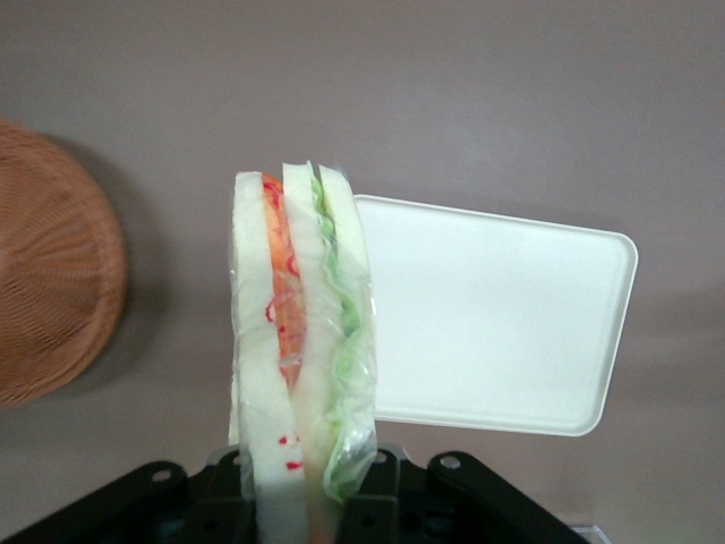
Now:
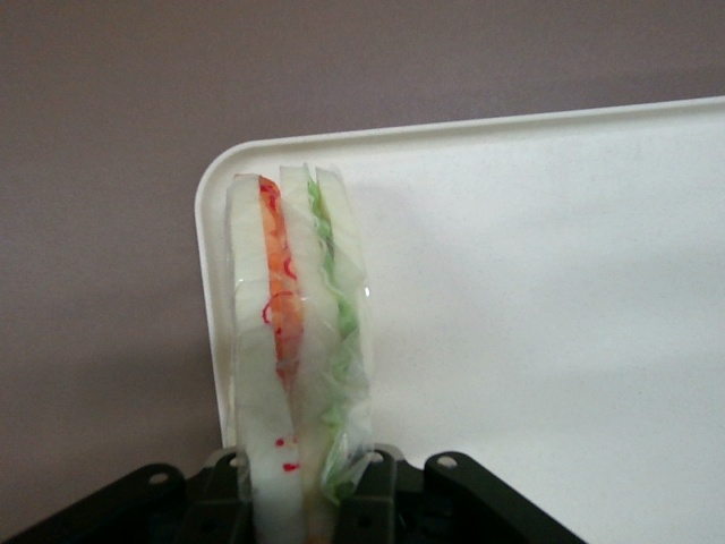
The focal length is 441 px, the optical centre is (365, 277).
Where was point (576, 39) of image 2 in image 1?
[516, 185]
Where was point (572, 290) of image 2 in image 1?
[485, 294]
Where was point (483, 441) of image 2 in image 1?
[431, 349]
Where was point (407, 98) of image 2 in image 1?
[438, 192]
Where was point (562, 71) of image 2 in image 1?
[507, 198]
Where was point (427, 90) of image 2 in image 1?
[447, 190]
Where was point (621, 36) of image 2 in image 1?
[535, 189]
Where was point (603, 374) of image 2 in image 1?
[489, 333]
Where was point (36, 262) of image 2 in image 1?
hidden
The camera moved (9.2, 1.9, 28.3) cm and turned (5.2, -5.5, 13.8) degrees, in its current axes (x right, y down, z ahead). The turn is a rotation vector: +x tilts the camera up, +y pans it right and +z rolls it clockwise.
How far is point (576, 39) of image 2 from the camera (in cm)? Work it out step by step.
Same point in image 1: (516, 185)
Lens distortion: small
Without the rotation = (516, 185) rotated by (-5.2, 5.5, -13.8) degrees = (539, 184)
Shift in y = 184 - 39 = 145 px
Pixels from centre = 184 - 277 = -93 px
Depth = (focal length * move down - pixels from centre * move ahead) / shift = (441 * 1.9 - (-93) * 28.3) / 145 = (837.9 - (-2631.9)) / 145 = 3469.8 / 145 = 23.9 cm
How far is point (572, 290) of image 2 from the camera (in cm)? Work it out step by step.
Same point in image 1: (485, 294)
Lens distortion: small
Without the rotation = (485, 294) rotated by (-5.2, 5.5, -13.8) degrees = (538, 300)
Shift in x = 538 - 572 = -34 px
Pixels from centre = 538 - 365 = 173 px
Depth = (focal length * move right - pixels from centre * move ahead) / shift = (441 * 9.2 - 173 * 28.3) / (-34) = (4057.2 - 4895.9) / (-34) = -838.7 / (-34) = 24.7 cm
